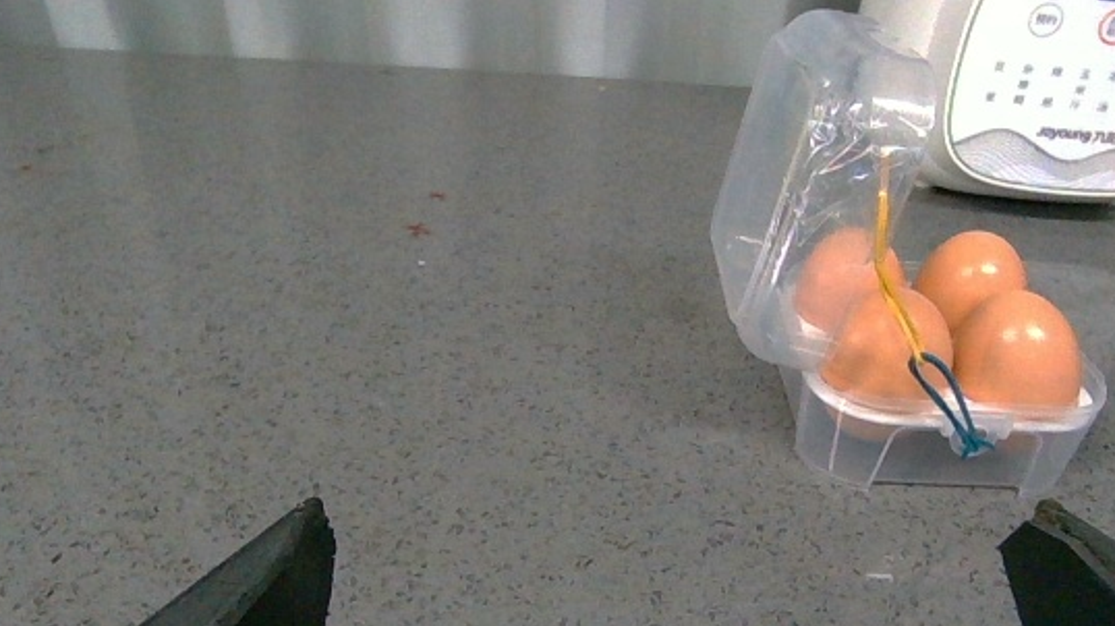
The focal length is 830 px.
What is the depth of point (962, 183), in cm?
49.5
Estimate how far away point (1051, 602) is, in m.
0.092
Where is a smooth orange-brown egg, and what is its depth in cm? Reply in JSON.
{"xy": [1018, 349], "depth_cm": 25.1}
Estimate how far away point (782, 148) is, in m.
0.230
